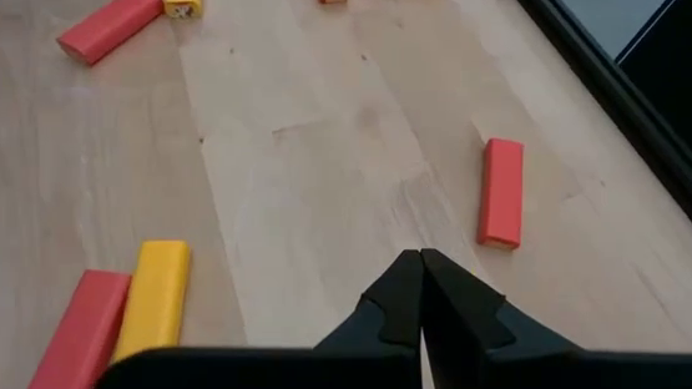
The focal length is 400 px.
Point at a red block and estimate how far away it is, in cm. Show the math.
Location: (503, 192)
Opposite edges: (481, 191), (522, 194)
Apparent size = sqrt((522 - 481)^2 + (194 - 191)^2) = 41 px
Real size ≈ 2.6 cm
Depth = focal length * real size / apparent size = 400 * 2.6 / 41 = 25.4 cm
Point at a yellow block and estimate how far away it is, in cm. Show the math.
Location: (153, 298)
Opposite edges: (128, 296), (184, 309)
Apparent size = sqrt((184 - 128)^2 + (309 - 296)^2) = 57 px
Real size ≈ 2.8 cm
Depth = focal length * real size / apparent size = 400 * 2.8 / 57 = 19.6 cm
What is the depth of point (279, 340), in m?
0.213
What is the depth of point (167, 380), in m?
0.034
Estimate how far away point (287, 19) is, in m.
0.332
